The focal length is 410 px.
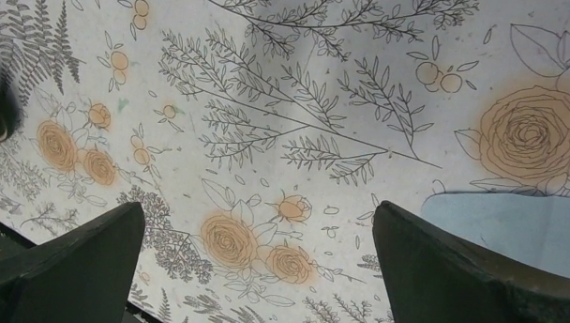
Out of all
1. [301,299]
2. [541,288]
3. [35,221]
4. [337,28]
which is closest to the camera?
[541,288]

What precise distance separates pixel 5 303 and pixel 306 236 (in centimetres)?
17.5

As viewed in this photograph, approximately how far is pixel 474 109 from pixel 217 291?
19.6cm

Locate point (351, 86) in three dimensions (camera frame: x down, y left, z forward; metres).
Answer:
(-0.034, -0.030, 0.189)

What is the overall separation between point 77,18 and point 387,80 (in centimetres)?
18.4

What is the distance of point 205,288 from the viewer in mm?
280

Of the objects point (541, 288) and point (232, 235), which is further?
point (232, 235)

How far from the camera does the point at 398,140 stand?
190mm

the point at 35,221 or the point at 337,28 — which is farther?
the point at 35,221

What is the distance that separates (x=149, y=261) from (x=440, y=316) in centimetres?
24.1

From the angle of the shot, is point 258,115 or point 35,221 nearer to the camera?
point 258,115

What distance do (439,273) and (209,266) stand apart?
7.83 inches

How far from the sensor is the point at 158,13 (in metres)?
0.211

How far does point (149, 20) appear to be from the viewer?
0.214 metres

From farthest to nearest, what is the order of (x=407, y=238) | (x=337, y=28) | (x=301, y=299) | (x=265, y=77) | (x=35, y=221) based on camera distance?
(x=35, y=221)
(x=301, y=299)
(x=265, y=77)
(x=337, y=28)
(x=407, y=238)

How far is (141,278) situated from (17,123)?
150 millimetres

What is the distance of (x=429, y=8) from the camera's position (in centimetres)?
16.5

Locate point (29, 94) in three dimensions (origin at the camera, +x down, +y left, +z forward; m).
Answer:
(-0.048, 0.181, 0.274)

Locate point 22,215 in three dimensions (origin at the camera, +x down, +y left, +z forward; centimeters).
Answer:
(4.7, 22.9, 33.6)

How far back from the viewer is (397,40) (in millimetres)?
174

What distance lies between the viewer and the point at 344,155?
20.3cm

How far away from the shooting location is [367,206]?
0.685ft

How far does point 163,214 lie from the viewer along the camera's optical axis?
0.879 feet
